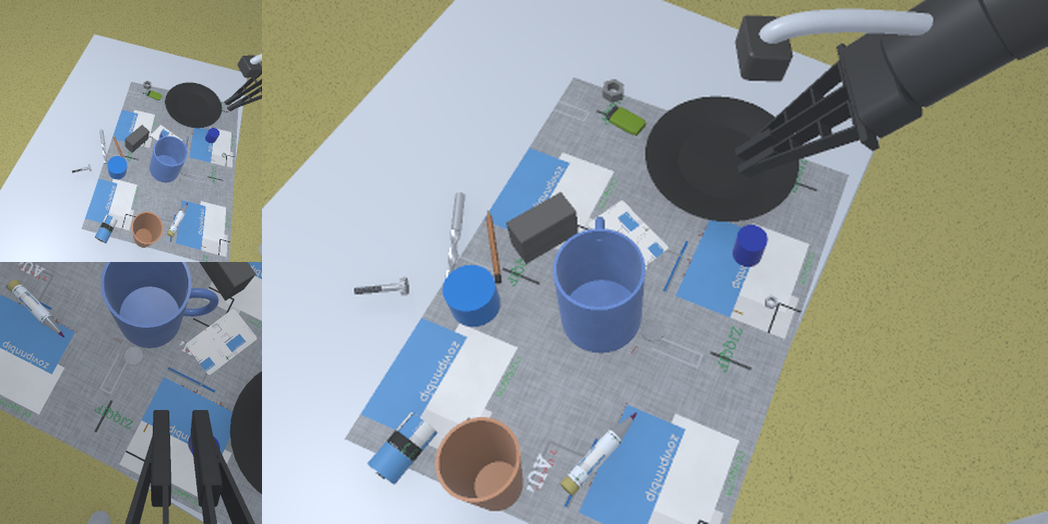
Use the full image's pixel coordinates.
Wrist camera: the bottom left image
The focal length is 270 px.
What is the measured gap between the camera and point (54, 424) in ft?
1.249

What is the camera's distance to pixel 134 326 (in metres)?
0.260

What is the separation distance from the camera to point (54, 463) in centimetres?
128.0

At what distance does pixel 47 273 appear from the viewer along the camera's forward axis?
38.5cm

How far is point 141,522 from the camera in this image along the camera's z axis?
4.059 ft

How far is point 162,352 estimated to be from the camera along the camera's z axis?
36.7 centimetres
